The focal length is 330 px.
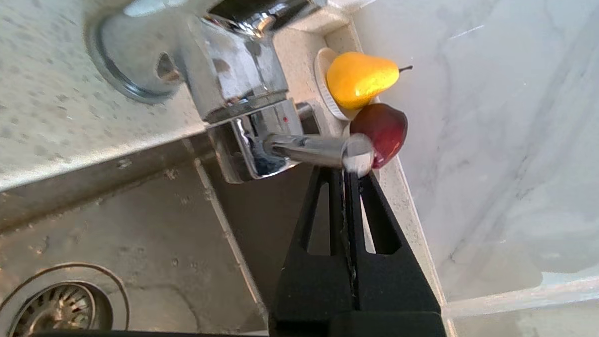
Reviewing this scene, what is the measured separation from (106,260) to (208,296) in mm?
155

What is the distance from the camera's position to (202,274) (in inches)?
18.62

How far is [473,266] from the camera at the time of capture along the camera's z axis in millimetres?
528

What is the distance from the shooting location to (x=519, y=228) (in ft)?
1.58

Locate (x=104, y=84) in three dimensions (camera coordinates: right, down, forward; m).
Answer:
(-0.103, -0.044, 0.175)

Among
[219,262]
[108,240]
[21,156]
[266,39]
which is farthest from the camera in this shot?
[219,262]

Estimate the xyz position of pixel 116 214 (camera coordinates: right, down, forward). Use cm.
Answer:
(-22.1, 5.6, 39.7)

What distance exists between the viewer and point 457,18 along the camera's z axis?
0.45m

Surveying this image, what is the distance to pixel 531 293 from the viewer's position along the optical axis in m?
0.50

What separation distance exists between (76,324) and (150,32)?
1.014 feet

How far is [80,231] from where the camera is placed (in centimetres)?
35.7

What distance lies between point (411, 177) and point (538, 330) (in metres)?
0.33

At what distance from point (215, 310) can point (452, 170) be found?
0.41 meters

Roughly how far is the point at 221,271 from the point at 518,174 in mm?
467

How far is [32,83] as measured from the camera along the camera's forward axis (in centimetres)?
14.6

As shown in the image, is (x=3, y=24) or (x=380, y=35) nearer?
(x=3, y=24)

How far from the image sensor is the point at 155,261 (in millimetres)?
418

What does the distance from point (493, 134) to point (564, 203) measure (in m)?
0.14

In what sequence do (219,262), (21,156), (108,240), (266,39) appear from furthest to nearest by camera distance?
(219,262) > (108,240) > (266,39) > (21,156)

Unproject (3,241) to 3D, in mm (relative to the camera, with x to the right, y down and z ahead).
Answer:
(-268, 66, 299)

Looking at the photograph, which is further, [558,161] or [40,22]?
[558,161]

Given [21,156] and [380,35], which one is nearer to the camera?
[21,156]

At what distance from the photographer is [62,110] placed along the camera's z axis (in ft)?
0.51
